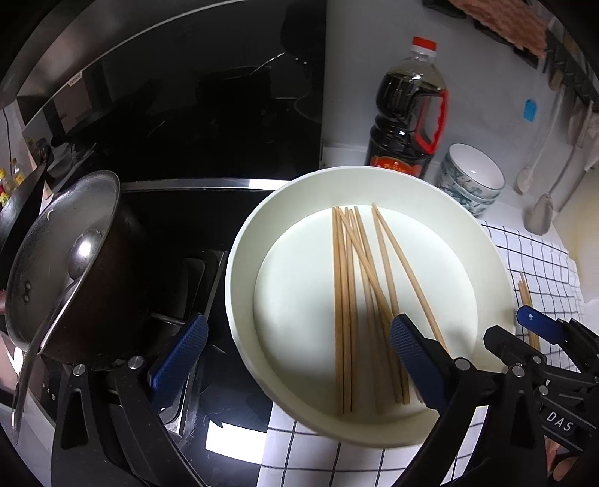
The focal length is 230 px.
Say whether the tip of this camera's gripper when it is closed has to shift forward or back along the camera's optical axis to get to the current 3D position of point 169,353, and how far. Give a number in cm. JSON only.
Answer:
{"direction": "back", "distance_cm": 5.9}

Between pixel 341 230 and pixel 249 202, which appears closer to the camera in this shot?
pixel 341 230

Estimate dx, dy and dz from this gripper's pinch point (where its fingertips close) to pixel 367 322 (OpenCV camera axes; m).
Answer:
(0.065, 0.034, 0.078)

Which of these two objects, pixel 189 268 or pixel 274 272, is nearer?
pixel 274 272

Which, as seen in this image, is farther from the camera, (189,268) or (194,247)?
(194,247)

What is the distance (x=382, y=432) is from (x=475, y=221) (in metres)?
0.24

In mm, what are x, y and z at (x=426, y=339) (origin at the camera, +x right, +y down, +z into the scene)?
(53, 37, 81)

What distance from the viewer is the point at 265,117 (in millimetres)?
270

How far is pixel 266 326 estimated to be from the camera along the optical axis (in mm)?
205

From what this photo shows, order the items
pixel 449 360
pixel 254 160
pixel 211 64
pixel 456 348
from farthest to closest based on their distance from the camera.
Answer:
1. pixel 254 160
2. pixel 211 64
3. pixel 456 348
4. pixel 449 360

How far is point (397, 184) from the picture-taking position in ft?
0.88

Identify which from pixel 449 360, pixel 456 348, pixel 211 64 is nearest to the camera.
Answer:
pixel 449 360

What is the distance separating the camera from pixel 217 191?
35.4 centimetres

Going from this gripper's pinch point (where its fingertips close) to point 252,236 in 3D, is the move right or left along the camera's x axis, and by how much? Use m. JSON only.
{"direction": "left", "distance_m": 0.045}

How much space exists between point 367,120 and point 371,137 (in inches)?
3.11

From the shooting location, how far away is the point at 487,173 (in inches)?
10.79

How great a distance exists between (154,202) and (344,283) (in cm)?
35.2

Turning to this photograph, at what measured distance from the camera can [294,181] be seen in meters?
0.24

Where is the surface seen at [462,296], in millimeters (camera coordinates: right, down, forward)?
(194, 54, 222)

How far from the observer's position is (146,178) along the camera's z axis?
0.38 meters

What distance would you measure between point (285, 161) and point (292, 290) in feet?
0.65

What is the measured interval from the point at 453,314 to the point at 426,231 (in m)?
0.12

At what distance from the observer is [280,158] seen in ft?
1.05

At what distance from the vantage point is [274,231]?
9.94 inches

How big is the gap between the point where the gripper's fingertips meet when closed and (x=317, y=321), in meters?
0.09

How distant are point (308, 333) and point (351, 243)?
0.11 meters

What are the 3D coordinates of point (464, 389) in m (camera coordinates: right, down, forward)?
(0.054, 0.045, 0.050)
